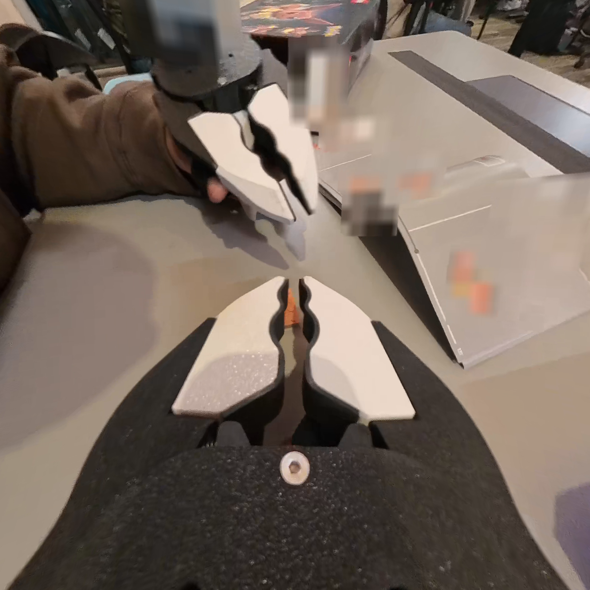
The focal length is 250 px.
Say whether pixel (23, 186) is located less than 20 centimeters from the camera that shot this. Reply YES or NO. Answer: NO
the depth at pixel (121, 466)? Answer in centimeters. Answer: It's roughly 5.3 centimeters from the lens.
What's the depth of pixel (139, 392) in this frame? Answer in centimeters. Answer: Somewhere near 6.8 centimeters.
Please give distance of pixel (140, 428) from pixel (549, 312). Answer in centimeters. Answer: They're about 24.9 centimeters apart.
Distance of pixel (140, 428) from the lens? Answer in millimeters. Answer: That's 60 millimeters.
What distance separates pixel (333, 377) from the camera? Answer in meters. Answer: 0.074 meters, roughly.
